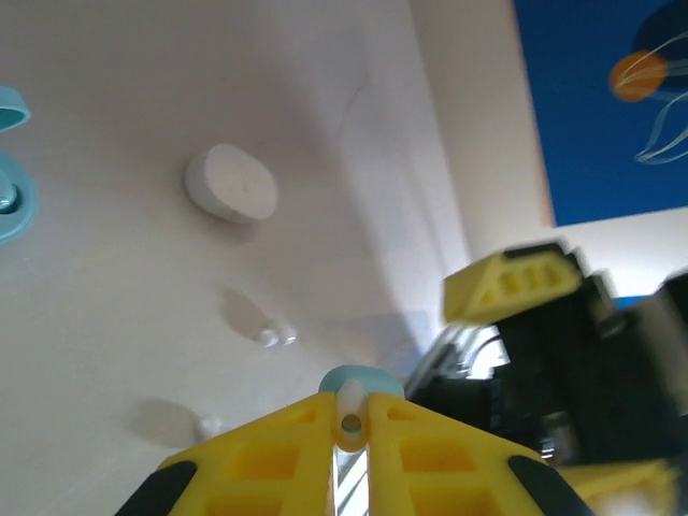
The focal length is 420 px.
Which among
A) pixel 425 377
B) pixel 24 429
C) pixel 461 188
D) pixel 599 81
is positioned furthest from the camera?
pixel 461 188

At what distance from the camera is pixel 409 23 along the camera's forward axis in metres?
0.604

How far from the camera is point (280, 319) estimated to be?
0.306 m

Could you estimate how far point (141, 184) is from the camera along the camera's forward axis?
22.9 cm

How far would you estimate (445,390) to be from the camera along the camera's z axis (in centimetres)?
46.1

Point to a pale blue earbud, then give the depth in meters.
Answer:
(362, 380), 0.098 meters

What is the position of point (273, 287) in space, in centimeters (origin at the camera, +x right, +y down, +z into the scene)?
(-5.1, 2.2, 30.4)

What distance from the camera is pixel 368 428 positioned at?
8.3cm

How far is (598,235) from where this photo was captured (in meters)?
0.641

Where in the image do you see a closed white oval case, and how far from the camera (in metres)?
(231, 183), 0.249 metres

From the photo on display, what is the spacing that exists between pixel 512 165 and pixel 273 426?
679mm

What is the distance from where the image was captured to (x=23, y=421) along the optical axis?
0.565 feet

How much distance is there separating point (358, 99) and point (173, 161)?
0.840 feet

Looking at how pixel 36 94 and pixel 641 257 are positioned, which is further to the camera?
pixel 641 257

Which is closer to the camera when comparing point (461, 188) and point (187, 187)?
point (187, 187)

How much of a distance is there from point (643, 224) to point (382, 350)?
46.1 cm

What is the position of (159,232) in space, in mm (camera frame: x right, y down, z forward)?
(-103, -14, 235)

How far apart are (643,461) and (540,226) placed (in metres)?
0.552

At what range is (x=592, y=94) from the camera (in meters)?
0.594
